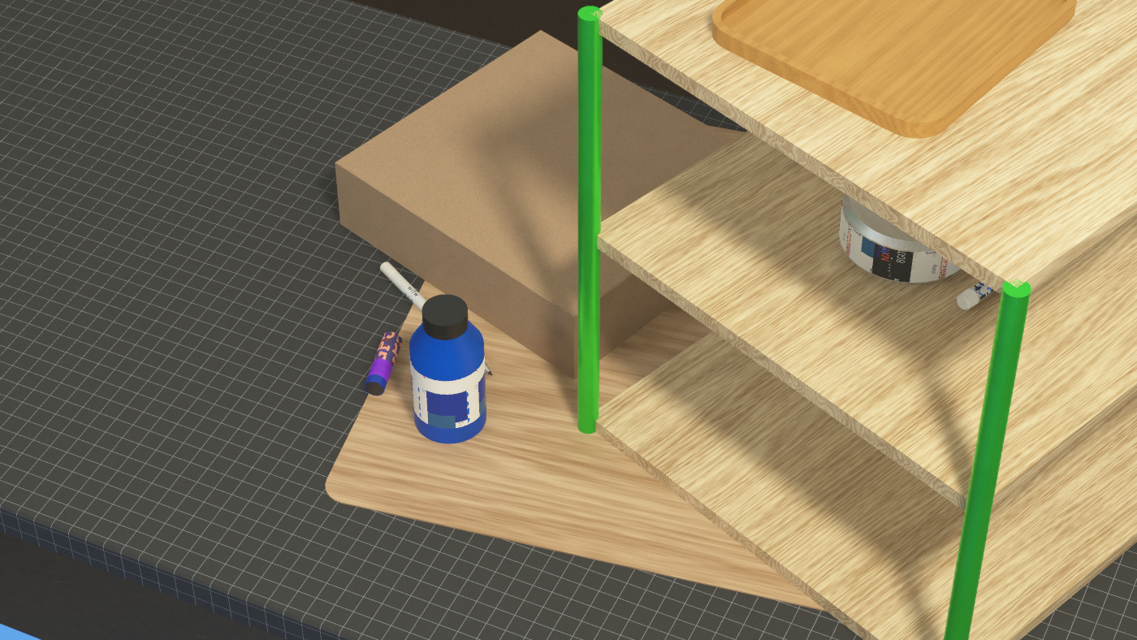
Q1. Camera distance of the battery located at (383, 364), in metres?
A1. 1.67

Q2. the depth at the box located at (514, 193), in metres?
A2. 1.72

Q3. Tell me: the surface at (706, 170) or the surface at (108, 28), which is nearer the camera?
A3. surface at (706, 170)

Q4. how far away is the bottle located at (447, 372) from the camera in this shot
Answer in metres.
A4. 1.59

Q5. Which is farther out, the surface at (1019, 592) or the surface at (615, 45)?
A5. surface at (615, 45)

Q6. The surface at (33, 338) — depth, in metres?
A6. 1.71

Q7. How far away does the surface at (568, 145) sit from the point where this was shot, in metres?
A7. 1.76

